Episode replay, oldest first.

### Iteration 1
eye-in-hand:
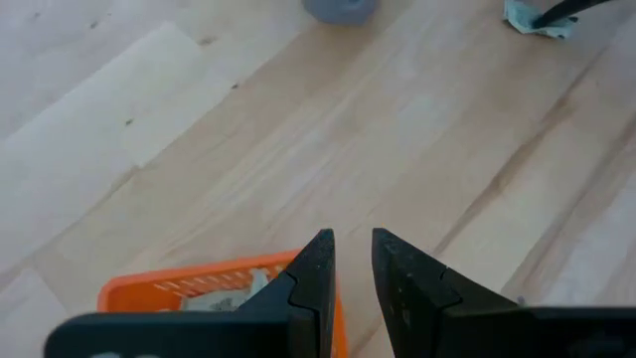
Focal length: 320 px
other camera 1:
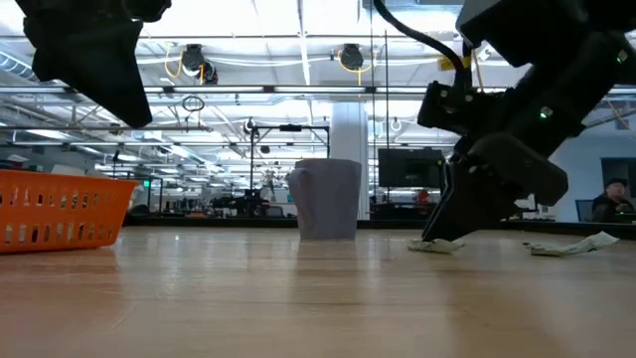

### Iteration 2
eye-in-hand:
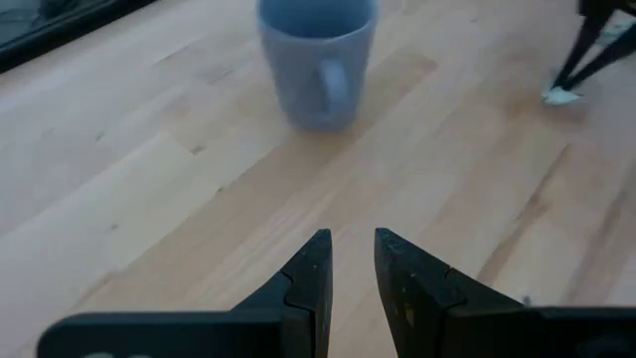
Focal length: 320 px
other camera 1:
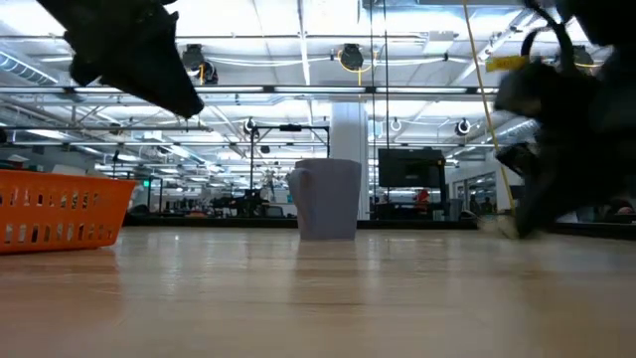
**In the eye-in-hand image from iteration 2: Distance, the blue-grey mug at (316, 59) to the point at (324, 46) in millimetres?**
11

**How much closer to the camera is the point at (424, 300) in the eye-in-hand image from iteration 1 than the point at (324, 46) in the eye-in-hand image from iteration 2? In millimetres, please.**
145

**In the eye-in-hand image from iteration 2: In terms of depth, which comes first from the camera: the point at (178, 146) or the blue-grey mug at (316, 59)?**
blue-grey mug at (316, 59)

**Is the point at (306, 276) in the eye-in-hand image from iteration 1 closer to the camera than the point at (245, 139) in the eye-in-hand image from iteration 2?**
Yes.

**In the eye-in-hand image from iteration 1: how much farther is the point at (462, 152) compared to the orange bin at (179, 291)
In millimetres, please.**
50

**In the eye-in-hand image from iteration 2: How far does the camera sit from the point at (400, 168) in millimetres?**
271

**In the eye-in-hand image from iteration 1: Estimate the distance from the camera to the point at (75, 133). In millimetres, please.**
239

